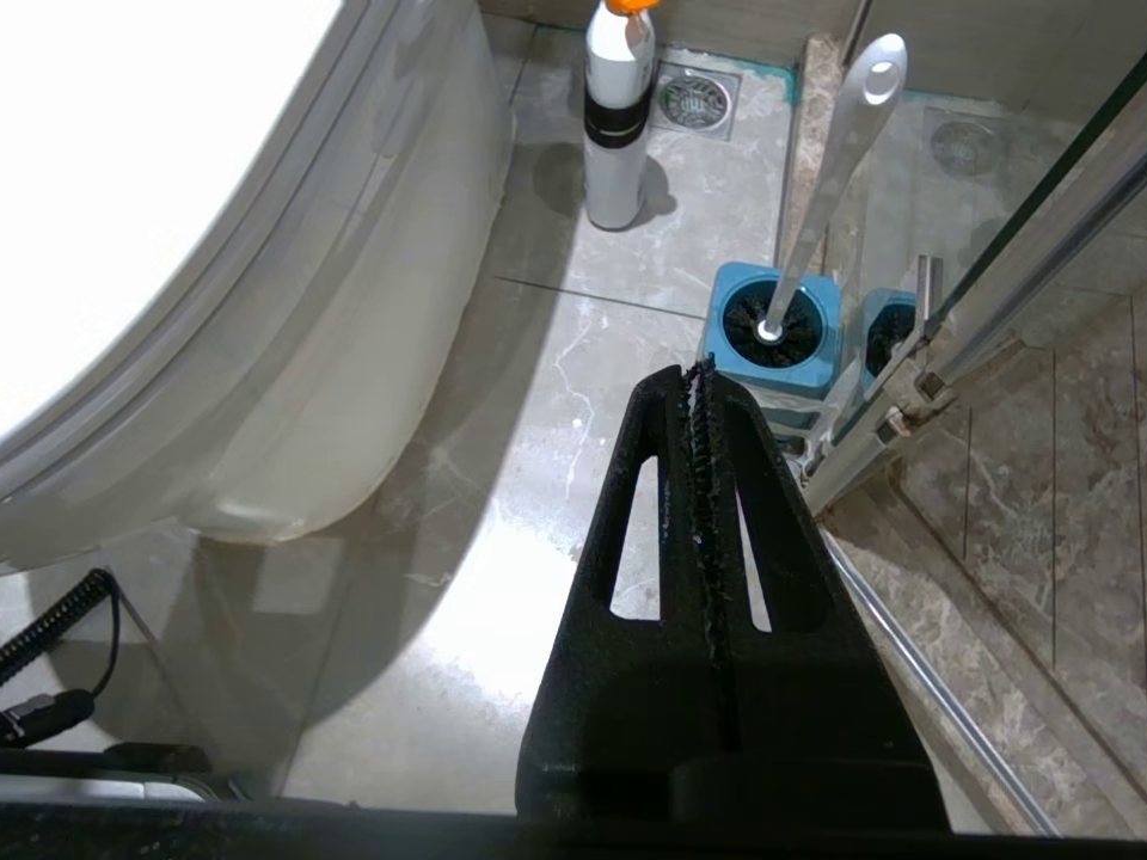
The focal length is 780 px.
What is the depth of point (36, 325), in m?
0.311
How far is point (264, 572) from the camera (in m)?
0.703
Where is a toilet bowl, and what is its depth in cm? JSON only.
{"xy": [171, 210], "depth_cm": 32.6}
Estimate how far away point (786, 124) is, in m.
0.943
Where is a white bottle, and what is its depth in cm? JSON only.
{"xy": [623, 40], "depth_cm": 66.1}
